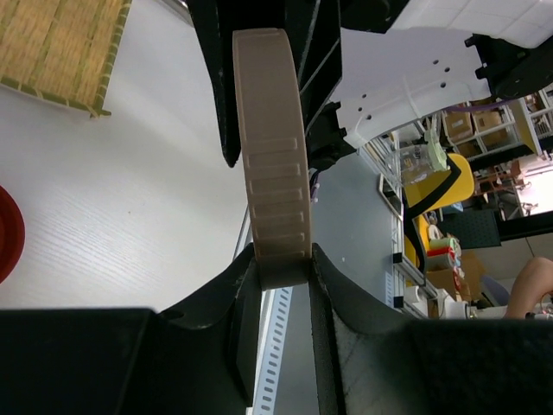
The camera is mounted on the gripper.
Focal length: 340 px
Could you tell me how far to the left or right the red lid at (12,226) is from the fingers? left 22.3 cm
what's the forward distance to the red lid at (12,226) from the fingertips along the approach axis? 8.2 cm
